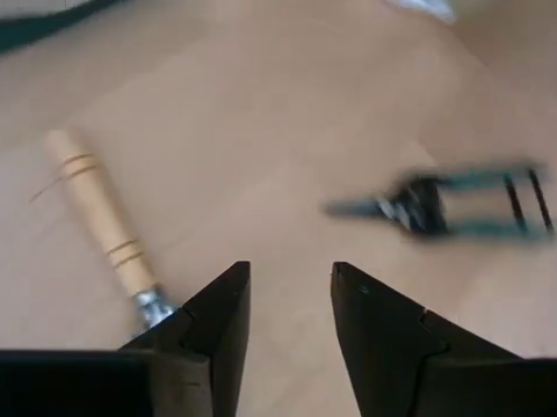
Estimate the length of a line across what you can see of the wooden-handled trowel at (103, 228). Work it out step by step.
Actual size ≈ 1.7 cm
Edge pixels: (92, 234), (123, 218)
Size in pixels = √((123 − 92)² + (234 − 218)²) = 35 px
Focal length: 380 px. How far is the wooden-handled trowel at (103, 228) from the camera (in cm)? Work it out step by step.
Distance = focal length × actual size / size in pixels = 380 × 1.7 / 35 = 18.5 cm
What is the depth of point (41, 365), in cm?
3.5
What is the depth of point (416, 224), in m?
0.24
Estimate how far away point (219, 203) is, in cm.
21.7
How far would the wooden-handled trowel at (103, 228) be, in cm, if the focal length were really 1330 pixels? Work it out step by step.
Distance = focal length × actual size / size in pixels = 1330 × 1.7 / 35 = 64.6 cm
